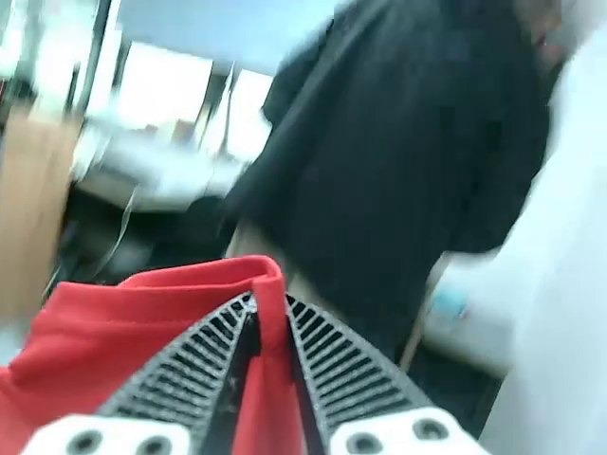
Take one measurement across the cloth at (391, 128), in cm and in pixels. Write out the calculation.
Physical size ~ 44.4 cm
Edges: (302, 49), (508, 232)
Size in the image = sqrt((508 - 302)**2 + (232 - 49)**2) = 276 px
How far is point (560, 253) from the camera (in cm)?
133.0
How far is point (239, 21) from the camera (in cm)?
210.3
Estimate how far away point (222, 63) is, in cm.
205.3
